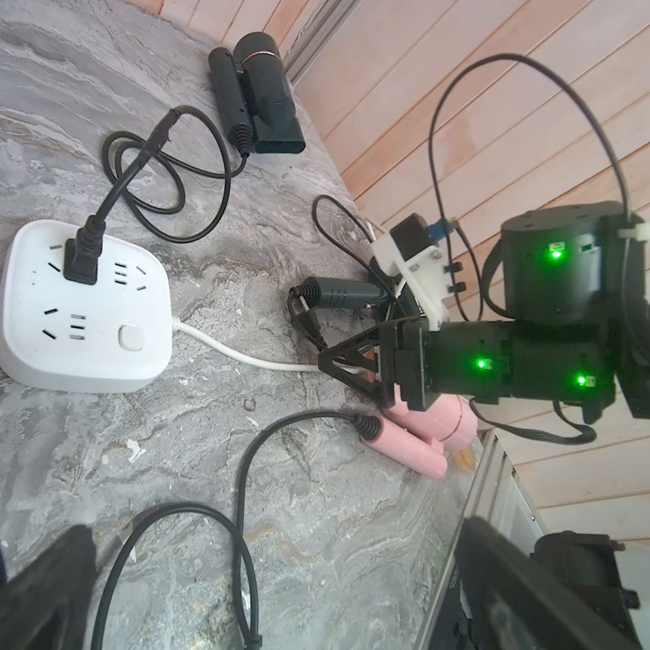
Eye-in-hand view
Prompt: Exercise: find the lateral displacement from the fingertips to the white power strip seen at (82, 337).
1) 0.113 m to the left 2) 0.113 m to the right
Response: 1

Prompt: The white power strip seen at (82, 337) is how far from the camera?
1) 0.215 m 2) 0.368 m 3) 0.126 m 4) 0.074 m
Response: 1

